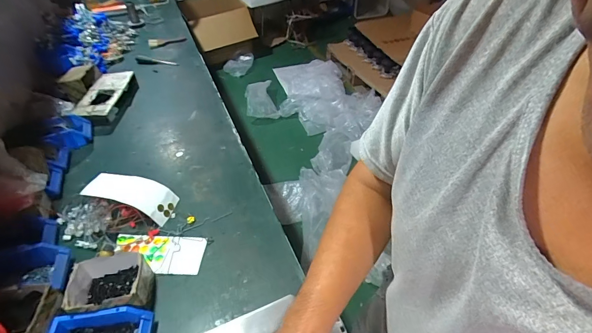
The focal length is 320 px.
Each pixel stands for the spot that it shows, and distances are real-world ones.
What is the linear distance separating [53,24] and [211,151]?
4.246ft

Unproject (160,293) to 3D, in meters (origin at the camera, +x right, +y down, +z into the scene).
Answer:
(-0.319, 0.298, 0.761)

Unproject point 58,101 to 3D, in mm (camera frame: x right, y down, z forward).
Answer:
(-974, -266, 1330)

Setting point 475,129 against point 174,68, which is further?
point 174,68

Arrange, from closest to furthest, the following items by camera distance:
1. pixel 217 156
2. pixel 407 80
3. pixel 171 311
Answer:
pixel 407 80 → pixel 171 311 → pixel 217 156

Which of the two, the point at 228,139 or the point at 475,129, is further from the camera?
the point at 228,139

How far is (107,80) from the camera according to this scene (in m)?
1.462

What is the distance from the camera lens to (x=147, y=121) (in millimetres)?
1297

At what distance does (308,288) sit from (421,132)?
0.217 meters

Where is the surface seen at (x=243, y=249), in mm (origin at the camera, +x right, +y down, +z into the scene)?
(-137, 217, 851)

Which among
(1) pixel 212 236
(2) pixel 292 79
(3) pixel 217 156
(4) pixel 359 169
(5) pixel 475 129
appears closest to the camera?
(5) pixel 475 129

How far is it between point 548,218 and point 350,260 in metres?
0.232

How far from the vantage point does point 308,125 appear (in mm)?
2356

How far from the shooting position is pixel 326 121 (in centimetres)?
231.2

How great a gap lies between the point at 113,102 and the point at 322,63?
1905 mm

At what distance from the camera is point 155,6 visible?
2445mm

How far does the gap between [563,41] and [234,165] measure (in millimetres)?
972

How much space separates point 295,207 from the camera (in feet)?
6.000

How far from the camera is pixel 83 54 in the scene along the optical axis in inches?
65.79

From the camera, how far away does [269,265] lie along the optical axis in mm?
816

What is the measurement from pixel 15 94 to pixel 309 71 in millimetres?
2026

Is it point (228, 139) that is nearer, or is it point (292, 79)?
point (228, 139)

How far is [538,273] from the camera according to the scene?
0.180 metres
